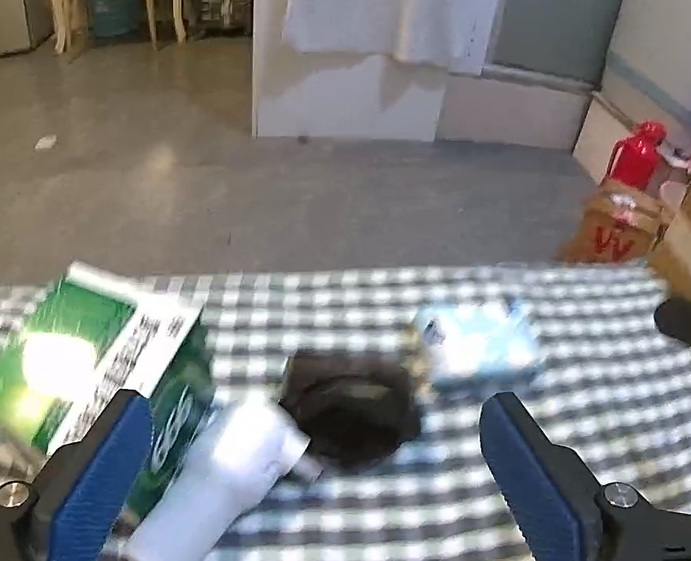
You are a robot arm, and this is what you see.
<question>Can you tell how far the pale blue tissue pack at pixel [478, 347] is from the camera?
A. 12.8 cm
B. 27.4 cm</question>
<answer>B</answer>
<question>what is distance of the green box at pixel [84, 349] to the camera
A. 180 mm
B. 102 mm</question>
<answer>A</answer>
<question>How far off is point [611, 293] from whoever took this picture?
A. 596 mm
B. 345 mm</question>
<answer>B</answer>
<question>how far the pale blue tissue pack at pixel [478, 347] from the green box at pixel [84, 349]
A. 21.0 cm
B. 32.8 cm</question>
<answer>A</answer>
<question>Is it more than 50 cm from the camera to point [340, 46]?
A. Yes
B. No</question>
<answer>A</answer>
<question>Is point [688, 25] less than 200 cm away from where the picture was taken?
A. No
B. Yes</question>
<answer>B</answer>
